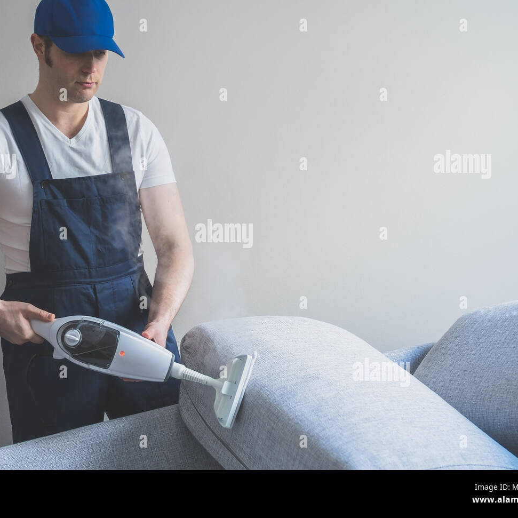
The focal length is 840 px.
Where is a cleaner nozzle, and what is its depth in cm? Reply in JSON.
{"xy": [223, 385], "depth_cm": 162.6}
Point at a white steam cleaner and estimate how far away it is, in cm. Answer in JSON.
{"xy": [140, 358], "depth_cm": 171.0}
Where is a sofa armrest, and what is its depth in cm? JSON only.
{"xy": [102, 446], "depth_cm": 168.1}
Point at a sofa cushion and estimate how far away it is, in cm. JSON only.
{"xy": [323, 402], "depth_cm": 152.8}
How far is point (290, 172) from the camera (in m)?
2.328
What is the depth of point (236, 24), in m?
2.227
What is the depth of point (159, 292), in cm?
213.5
